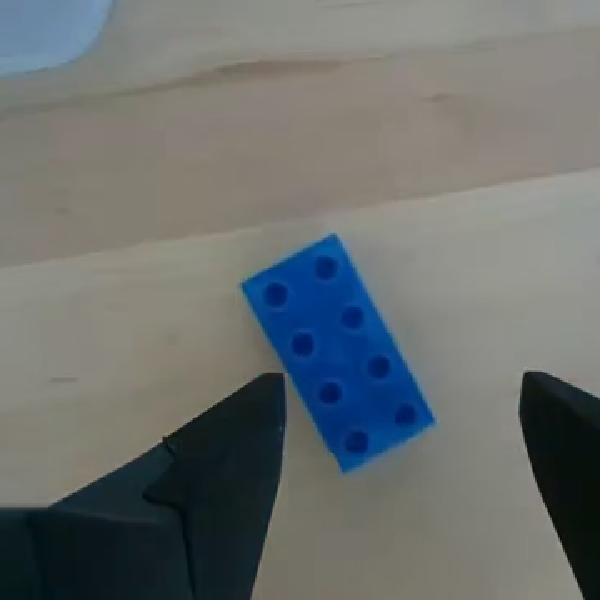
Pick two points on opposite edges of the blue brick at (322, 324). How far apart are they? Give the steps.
Physical size ≈ 6.5 cm
Opposite edges: (287, 257), (388, 448)
Size in the image = √((388 - 287)² + (448 - 257)²) = 216 px
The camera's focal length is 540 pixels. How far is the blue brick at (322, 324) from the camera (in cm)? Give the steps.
Depth = focal length · physical size / size in the image = 540 · 6.5 / 216 = 16.2 cm
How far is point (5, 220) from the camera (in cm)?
16.8
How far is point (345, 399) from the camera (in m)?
0.161
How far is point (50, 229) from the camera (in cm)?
17.0
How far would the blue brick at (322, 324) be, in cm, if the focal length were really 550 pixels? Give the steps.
Depth = focal length · physical size / size in the image = 550 · 6.5 / 216 = 16.6 cm
